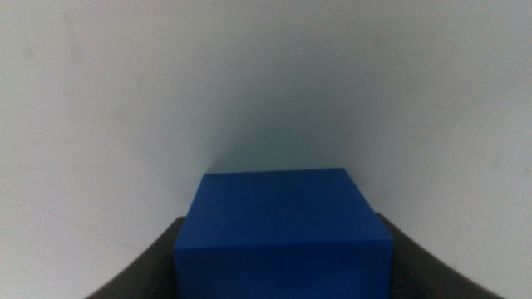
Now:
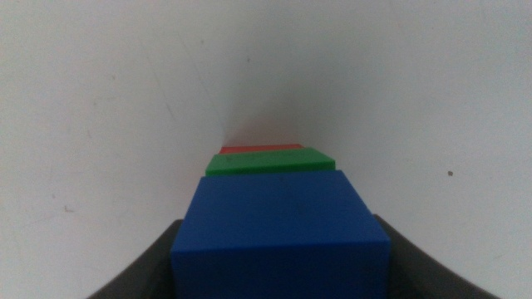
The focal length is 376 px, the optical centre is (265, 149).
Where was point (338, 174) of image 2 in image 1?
moved
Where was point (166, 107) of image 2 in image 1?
out of view
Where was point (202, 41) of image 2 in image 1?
out of view
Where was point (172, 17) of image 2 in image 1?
out of view
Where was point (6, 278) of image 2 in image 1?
out of view
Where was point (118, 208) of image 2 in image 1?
out of view
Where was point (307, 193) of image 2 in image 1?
moved
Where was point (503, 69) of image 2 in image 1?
out of view
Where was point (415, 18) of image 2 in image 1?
out of view
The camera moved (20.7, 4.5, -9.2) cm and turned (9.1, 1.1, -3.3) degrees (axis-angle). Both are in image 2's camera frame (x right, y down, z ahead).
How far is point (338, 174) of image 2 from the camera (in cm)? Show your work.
In image 1: it moved, so can't triangulate
Estimated depth ≈ 14.8 cm
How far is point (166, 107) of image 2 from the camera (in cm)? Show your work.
In image 1: out of view, so can't triangulate
Estimated depth ≈ 23.1 cm
